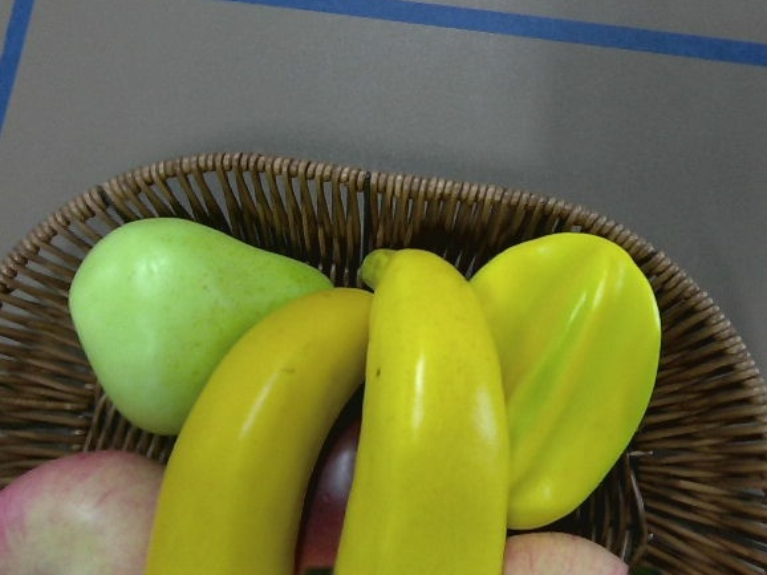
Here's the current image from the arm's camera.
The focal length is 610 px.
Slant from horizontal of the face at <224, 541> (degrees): 14
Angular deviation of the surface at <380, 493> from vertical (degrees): 65
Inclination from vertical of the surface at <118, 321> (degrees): 80
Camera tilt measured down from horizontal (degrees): 82
